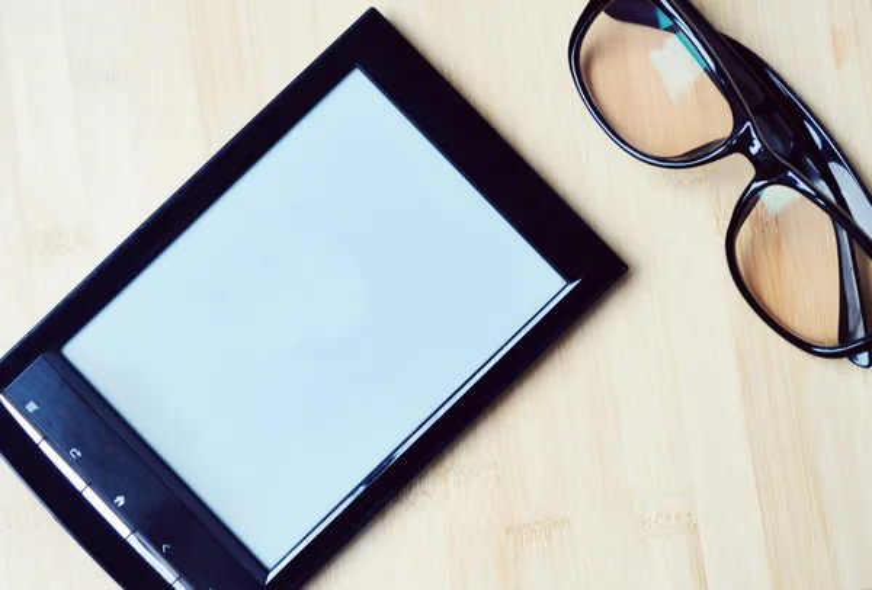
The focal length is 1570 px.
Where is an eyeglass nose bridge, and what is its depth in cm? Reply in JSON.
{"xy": [756, 151], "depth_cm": 46.3}
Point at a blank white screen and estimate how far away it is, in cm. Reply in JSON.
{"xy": [313, 320], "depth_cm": 47.0}
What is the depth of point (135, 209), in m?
0.480
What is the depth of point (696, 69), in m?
0.474
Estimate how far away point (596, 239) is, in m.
0.470
